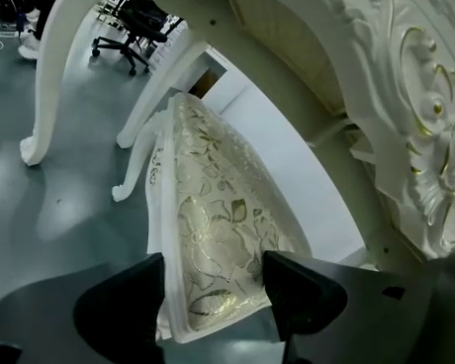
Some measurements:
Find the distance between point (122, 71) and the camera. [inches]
36.0 in from the camera.
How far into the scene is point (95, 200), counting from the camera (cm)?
Its depth is about 35.3 cm.
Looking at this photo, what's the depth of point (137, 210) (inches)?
It's about 17.3 in away.
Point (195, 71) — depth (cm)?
Its depth is about 151.0 cm.
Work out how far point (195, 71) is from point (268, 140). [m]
They're about 1.257 m apart.
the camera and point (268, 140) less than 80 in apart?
Yep.
